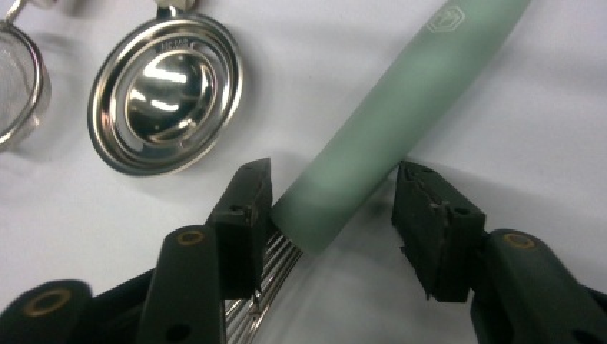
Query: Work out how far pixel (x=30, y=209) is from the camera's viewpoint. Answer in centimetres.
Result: 14.8cm.
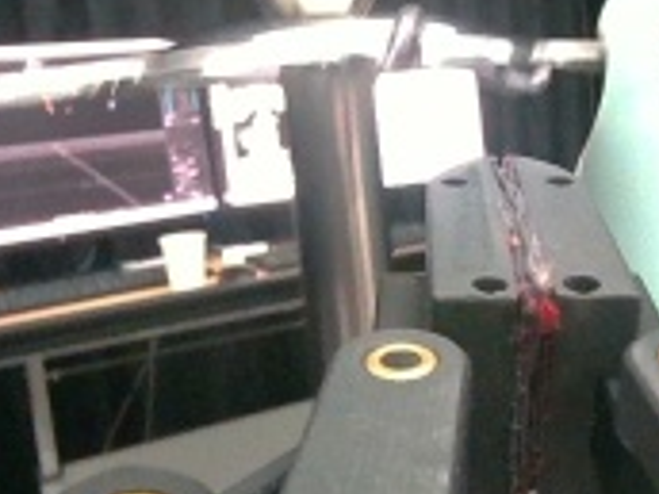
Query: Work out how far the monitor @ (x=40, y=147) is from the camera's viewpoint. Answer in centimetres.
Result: 155.3cm.
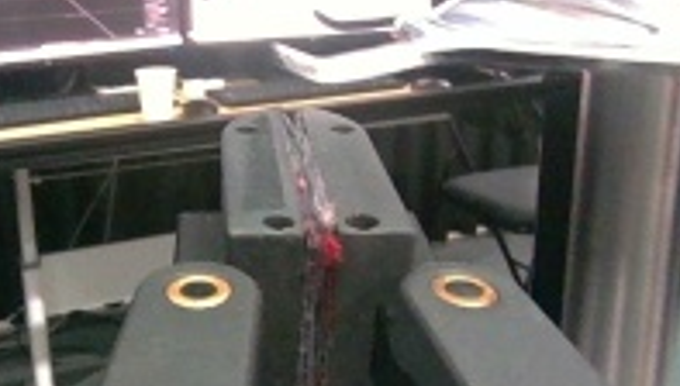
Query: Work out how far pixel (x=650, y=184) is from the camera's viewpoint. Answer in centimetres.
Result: 13.8cm.
